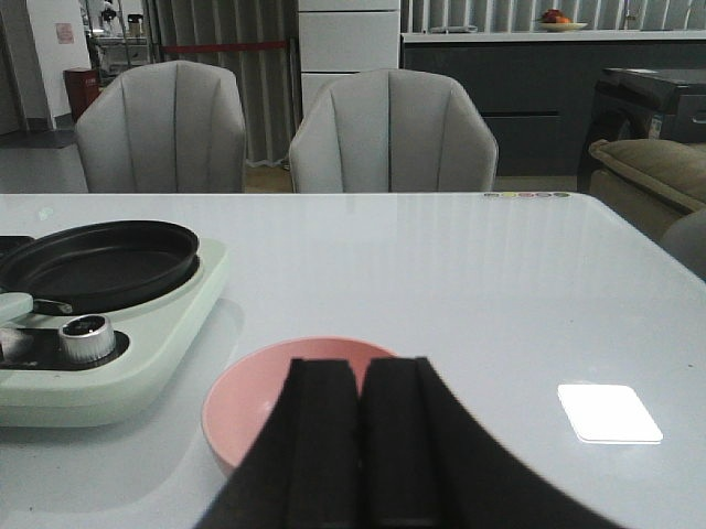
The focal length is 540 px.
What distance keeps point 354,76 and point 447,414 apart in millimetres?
1340

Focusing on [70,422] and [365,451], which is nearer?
[365,451]

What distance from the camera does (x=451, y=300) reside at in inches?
22.24

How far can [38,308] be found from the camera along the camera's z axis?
0.425 metres

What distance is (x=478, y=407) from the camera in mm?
410

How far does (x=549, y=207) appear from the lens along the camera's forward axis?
2.745ft

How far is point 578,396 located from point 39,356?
0.391 m

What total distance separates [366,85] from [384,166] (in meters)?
0.204

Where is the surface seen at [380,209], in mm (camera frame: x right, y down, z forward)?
(48, -65, 838)

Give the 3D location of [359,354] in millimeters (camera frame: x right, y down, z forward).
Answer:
(7, 73, 386)

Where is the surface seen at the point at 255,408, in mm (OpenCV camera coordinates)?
(-62, 104, 363)

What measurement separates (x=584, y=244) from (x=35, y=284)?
2.028 feet

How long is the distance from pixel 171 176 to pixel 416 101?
0.796 meters

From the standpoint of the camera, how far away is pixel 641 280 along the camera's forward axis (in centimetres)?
60.3

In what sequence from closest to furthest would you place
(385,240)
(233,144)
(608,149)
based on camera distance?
(385,240) → (233,144) → (608,149)

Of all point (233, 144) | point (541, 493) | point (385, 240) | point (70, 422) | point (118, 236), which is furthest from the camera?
point (233, 144)

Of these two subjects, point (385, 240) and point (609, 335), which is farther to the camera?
point (385, 240)

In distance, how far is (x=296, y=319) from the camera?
53.5 centimetres

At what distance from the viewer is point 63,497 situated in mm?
338

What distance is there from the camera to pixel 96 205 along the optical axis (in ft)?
2.871

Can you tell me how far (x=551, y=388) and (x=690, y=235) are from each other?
15.36 inches

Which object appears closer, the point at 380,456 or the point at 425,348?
the point at 380,456

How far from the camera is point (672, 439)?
0.375 metres
